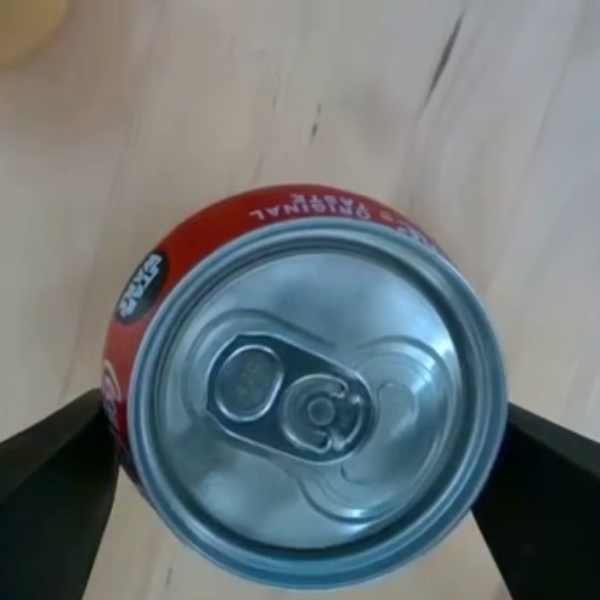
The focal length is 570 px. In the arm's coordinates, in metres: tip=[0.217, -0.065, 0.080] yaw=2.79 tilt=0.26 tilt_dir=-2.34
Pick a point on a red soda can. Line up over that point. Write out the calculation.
Red soda can: pixel (309, 410)
Spot straight below the gripper: (270, 417)
Gap right in the picture ≈ 0.001 m
Gap up in the picture ≈ 0.008 m
Picture right, in the arm's axes = (cos(yaw), sin(yaw)) = (cos(2.79), sin(2.79)) = (-0.939, 0.344)
Picture up, in the arm's axes = (-sin(yaw), cos(yaw)) = (-0.344, -0.939)
Move = gap right · picture right + gap up · picture up = 0.001 · (-0.939, 0.344) + 0.008 · (-0.344, -0.939) = (-0.004, -0.007) m
Target = tip + move = (0.217, -0.065) + (-0.004, -0.007) = (0.213, -0.072) m
Distance to move = √((-0.004)² + (-0.007)²) = 0.008 m
Lined up before moving (within 0.02 m)? 0.008 < 0.02, so yes
